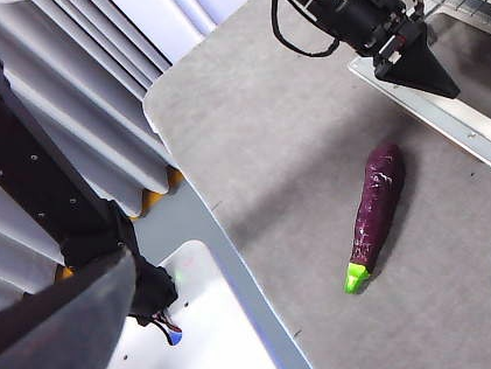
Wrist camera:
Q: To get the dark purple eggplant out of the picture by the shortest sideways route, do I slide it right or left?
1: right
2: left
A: 1
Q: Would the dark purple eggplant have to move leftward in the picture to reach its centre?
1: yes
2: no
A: 1
